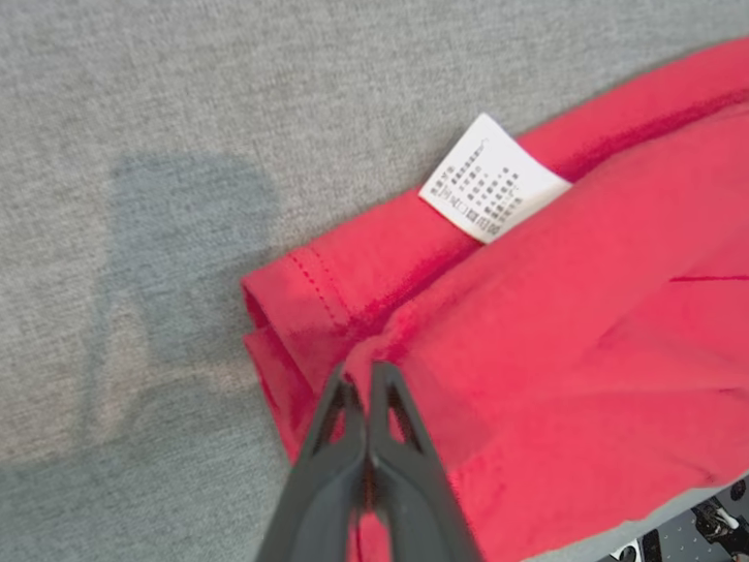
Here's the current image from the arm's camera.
[request] Tell me the width of the white care label in the real world. No need to be exact. Don't use digits.
[reply] twenty-nine millimetres
[request] distance from camera to the red garment? No need to be exact. Don't use digits.
[reply] one hundred sixty-three millimetres
[request] Say the depth of the white care label. No need to be exact. Don't use digits.
[reply] one hundred forty-one millimetres
